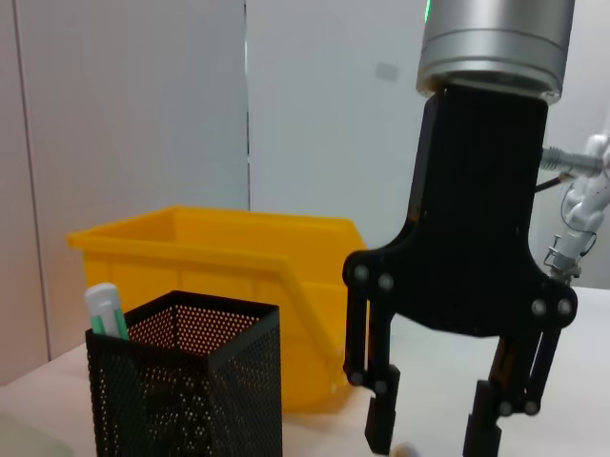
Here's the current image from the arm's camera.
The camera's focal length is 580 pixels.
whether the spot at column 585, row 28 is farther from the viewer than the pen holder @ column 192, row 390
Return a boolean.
true
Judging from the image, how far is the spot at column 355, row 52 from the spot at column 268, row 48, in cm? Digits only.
12.3
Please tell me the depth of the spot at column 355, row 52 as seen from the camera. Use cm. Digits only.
78.3
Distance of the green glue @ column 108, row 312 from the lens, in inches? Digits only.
11.0
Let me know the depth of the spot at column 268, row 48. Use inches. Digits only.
31.9
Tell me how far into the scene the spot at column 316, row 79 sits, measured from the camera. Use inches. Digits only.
31.6
